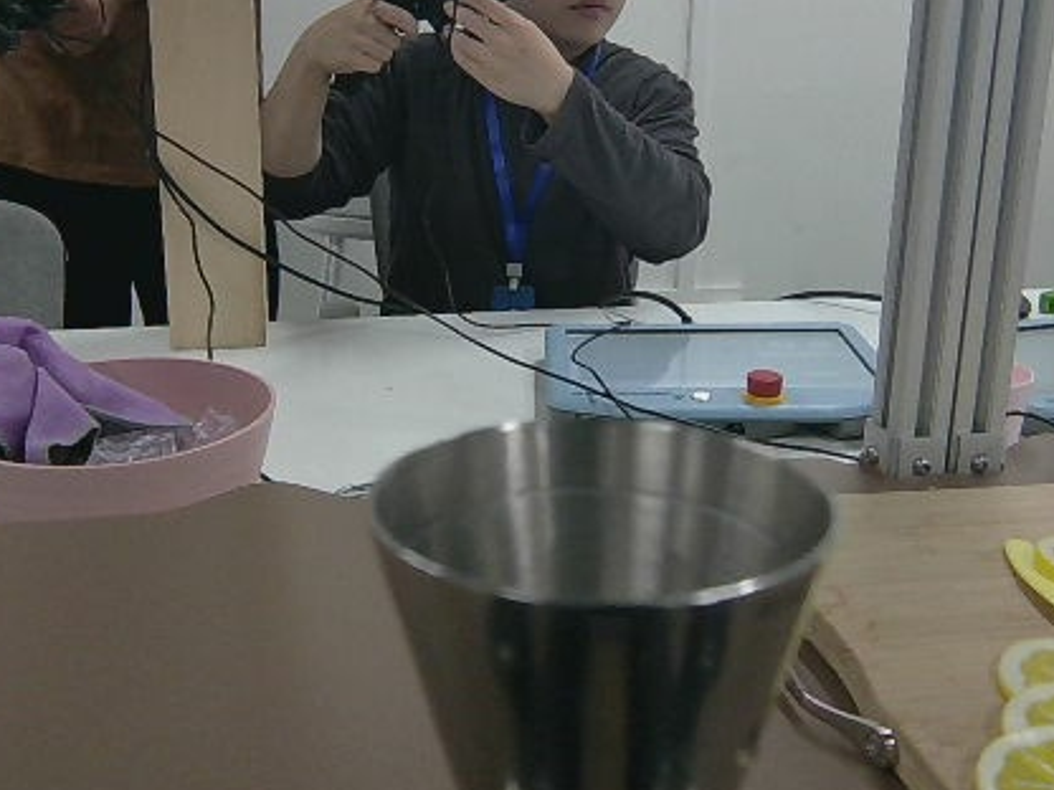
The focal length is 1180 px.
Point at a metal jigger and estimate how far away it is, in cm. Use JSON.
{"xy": [599, 578], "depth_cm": 16.0}
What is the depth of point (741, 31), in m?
2.54
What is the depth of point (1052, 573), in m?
0.47
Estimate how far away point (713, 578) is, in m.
0.15
